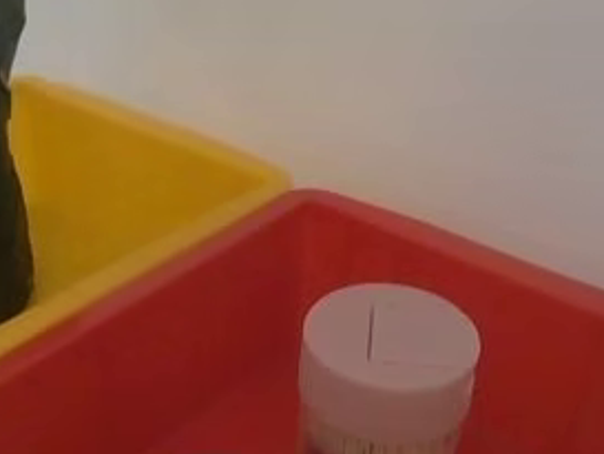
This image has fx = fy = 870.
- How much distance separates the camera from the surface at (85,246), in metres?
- Roughly 0.418 m
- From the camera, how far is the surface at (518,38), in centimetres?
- Roughly 33.4 cm
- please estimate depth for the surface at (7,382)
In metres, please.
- Roughly 0.239 m
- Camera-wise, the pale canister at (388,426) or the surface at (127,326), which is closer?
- The pale canister at (388,426)
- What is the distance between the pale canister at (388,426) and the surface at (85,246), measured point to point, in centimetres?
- Roughly 24.3 cm
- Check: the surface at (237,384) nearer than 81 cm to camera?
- Yes
